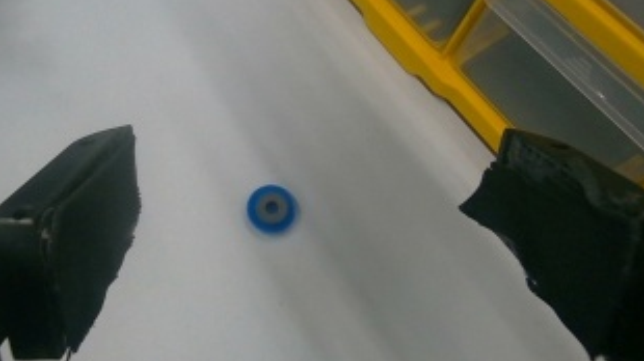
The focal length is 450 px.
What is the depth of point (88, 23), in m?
0.328
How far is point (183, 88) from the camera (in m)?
0.307
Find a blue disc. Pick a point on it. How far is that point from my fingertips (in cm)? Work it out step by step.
Where the fingertips would meet: at (302, 154), depth ~ 11.2 cm
Blue disc: at (273, 206), depth ~ 26.9 cm
Forward = object depth - fingertip depth = 26.9 - 11.2 = 15.7 cm
Right of the fingertips ~ -0.5 cm
Down from the fingertips ~ 4.0 cm
Distance = sqrt(forward**2 + right**2 + down**2) = sqrt(15.7**2 + (-0.5)**2 + 4.0**2) = 16.2 cm
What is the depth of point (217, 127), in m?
0.295
